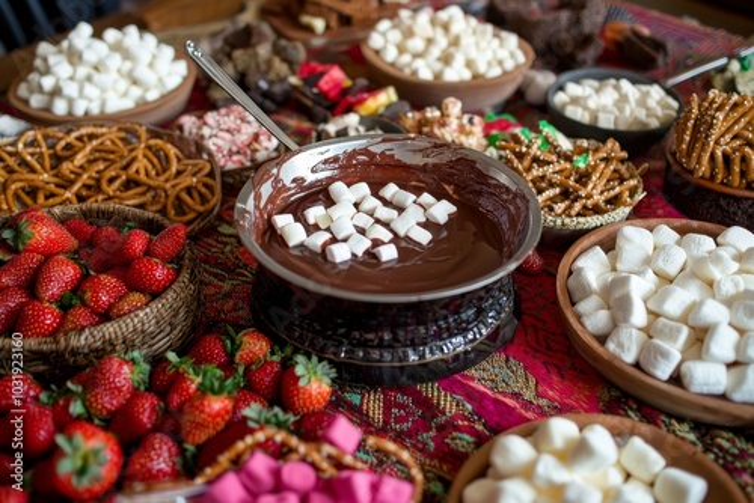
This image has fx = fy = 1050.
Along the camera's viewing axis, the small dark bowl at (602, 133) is 1.026 m out.
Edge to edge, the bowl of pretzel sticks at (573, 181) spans 0.134 m.
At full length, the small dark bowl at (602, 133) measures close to 0.123 m.
